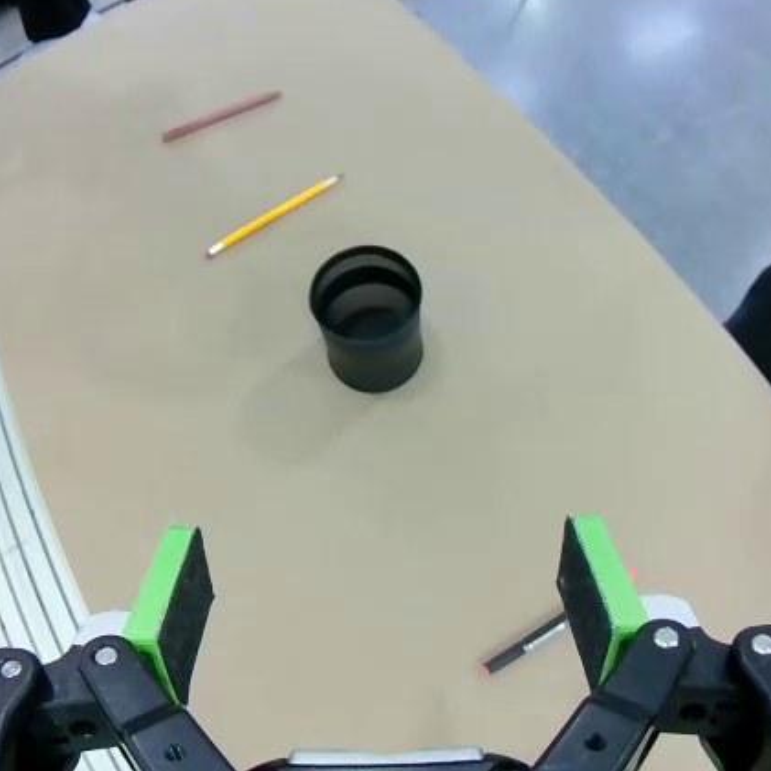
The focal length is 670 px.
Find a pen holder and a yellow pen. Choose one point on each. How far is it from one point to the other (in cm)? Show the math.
Pen holder: at (367, 288), depth: about 53.0 cm
Yellow pen: at (277, 213), depth: about 63.8 cm
Offset across the image: about 12.3 cm
Depth offset = 63.8 - 53.0 = 10.8 cm
Straight-line distance = sqrt(offset across the image^2 + depth offset^2) = sqrt(12.3^2 + 10.8^2) = 16.4 cm
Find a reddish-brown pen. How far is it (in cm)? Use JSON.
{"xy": [184, 130], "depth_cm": 69.9}
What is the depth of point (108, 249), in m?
0.642
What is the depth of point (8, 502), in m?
0.674
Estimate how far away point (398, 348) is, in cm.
49.5
